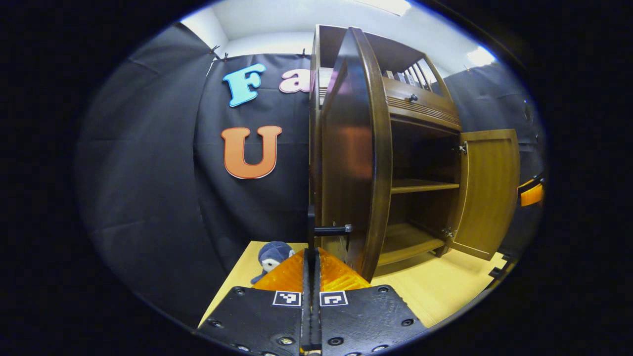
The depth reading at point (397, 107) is 13in.
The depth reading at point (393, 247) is 20in.
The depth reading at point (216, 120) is 25in.
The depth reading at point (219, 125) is 26in.
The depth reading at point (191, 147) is 22in.
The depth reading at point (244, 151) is 28in.
